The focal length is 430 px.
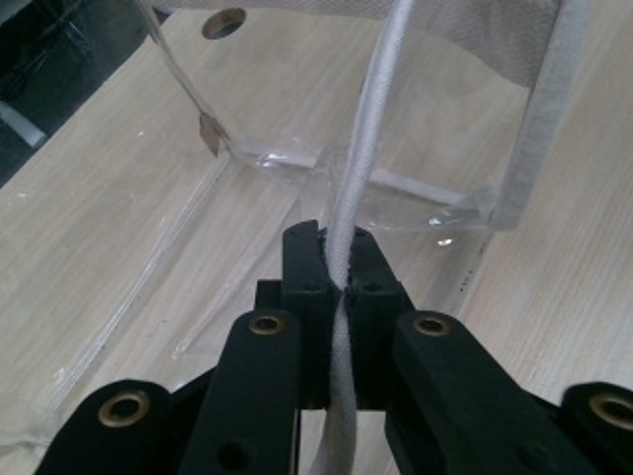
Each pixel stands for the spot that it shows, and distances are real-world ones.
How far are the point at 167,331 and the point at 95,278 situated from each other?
0.083 m

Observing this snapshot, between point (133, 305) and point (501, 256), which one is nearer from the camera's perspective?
point (501, 256)

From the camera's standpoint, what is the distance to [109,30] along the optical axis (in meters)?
1.805

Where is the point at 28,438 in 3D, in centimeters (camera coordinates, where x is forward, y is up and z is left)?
(25.9, -12.8, 18.3)

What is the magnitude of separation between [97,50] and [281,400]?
82.43 inches

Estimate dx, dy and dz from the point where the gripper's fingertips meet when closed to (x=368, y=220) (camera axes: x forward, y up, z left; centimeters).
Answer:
(16.1, 1.8, -3.0)

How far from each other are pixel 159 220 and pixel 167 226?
0.011 meters

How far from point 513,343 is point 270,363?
0.624 ft

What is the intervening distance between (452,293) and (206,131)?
235mm

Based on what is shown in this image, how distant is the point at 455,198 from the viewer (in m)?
0.264

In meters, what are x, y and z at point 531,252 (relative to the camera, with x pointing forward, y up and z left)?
(0.240, -0.008, -0.116)

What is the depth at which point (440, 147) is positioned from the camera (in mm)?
288

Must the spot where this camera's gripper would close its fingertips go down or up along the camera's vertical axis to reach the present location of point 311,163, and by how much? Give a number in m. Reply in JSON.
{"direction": "up", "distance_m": 0.061}

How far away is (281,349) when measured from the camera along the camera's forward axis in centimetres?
6.7

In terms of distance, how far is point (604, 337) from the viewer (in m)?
0.211

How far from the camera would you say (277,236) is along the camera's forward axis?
286 millimetres

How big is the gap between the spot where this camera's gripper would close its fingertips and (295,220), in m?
0.177

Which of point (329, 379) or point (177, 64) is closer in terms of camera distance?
point (329, 379)

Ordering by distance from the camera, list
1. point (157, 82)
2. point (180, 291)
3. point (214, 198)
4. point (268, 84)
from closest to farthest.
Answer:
1. point (180, 291)
2. point (214, 198)
3. point (268, 84)
4. point (157, 82)

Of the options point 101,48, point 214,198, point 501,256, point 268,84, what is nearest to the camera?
point 501,256

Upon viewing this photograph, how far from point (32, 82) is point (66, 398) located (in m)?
2.005

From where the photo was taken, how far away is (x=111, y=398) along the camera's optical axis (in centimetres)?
5.9

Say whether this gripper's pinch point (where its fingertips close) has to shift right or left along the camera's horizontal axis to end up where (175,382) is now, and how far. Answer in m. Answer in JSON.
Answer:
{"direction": "left", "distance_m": 0.088}

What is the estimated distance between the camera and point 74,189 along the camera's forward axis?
36.5cm

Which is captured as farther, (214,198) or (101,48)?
(101,48)

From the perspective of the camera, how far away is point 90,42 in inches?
71.05

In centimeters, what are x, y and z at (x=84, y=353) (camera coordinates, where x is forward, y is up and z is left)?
(27.9, -7.8, 15.7)
